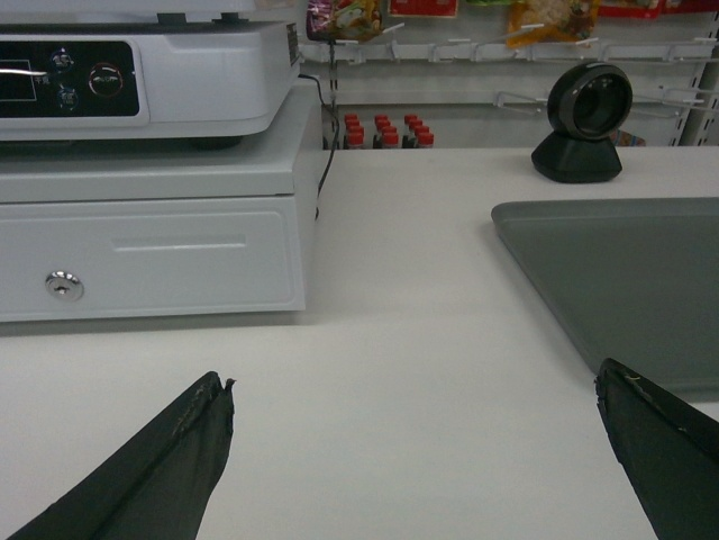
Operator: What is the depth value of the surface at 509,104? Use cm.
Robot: The z-distance from the camera to the surface at 509,104 is 114.5 centimetres.
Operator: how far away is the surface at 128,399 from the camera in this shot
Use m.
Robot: From the viewpoint of this photo, the surface at 128,399 is 0.261 metres away.
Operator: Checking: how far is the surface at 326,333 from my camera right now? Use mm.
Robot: In this image, the depth of the surface at 326,333 is roughly 313 millimetres.
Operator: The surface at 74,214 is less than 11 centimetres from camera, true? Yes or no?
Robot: No
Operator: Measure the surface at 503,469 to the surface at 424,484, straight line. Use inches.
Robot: As the crow flies, the surface at 503,469 to the surface at 424,484 is 1.6 inches.
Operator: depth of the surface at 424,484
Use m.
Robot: The surface at 424,484 lies at roughly 0.214 metres from the camera.
